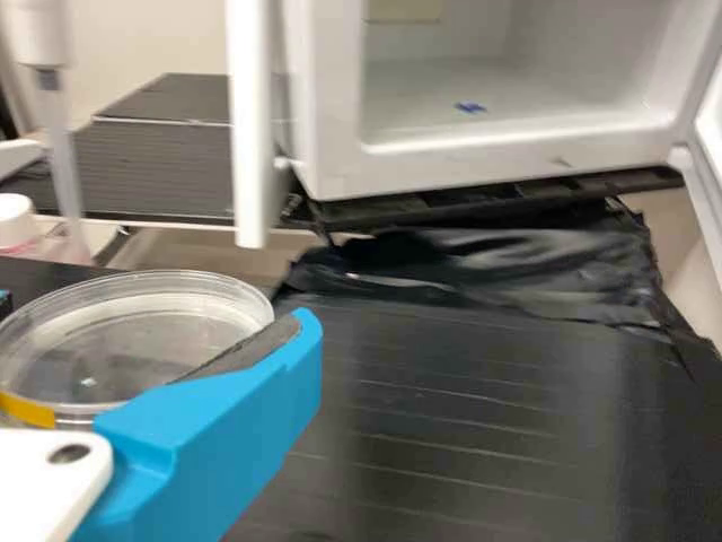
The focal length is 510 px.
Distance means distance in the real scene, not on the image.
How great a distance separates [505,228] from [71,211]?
1.117 ft

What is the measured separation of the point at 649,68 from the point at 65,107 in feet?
1.443

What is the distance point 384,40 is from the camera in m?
0.544

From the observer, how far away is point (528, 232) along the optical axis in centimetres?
42.3

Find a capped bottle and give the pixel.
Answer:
(16, 223)

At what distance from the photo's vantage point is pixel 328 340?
0.359 m

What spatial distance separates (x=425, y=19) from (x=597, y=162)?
0.803ft

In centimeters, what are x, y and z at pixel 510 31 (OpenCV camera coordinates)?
(15.3, -24.5, 52.4)

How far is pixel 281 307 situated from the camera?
38.4 centimetres

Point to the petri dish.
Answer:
[124, 322]

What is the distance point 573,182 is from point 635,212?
0.263 feet

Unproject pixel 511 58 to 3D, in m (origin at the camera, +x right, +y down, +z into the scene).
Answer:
(0.156, -0.219, 0.529)

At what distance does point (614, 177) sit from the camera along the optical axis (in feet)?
1.392

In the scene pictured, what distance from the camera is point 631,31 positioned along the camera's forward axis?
40.9cm

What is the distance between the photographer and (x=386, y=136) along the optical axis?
1.262 ft

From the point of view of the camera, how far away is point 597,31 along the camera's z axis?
1.414 ft

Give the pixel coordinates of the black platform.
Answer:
[486,440]
